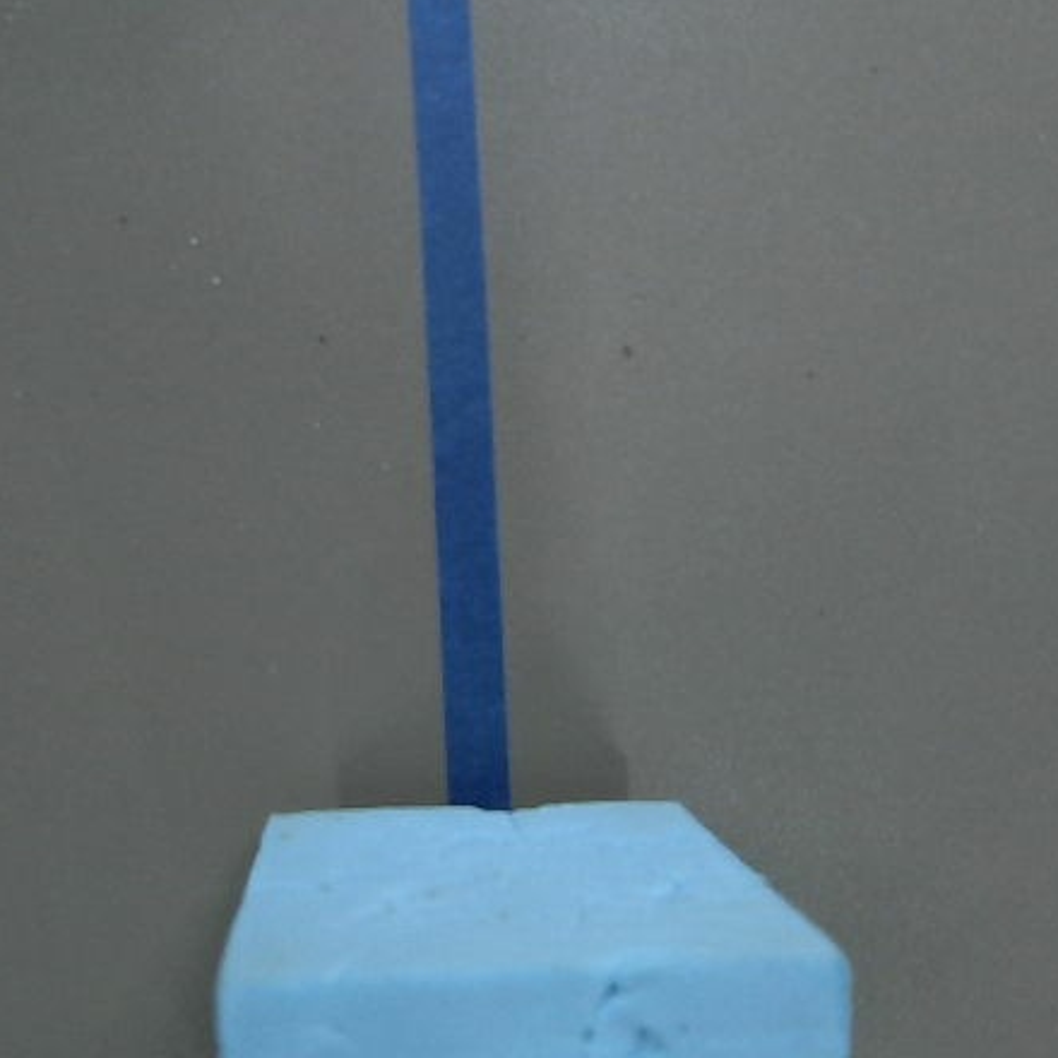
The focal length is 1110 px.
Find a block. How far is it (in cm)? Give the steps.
Location: (554, 931)
Endpoints: (232, 930), (816, 930)
Size in pixels = 816 − 232 = 584 px
Physical size ≈ 6.2 cm
Distance = focal length × physical size / size in pixels = 1110 × 6.2 / 584 = 11.8 cm
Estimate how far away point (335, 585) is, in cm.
17.7
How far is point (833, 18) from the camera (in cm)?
18.2
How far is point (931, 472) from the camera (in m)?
0.182
